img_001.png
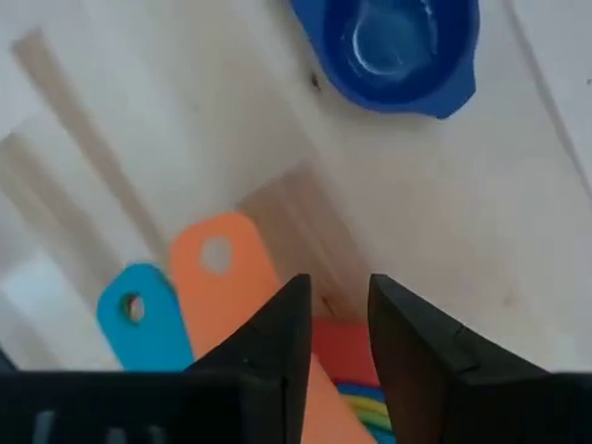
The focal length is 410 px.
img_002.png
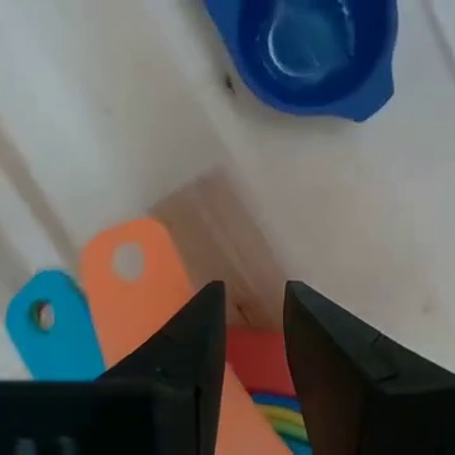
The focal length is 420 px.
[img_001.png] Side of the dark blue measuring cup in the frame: right.
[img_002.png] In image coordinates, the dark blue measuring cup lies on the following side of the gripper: right.
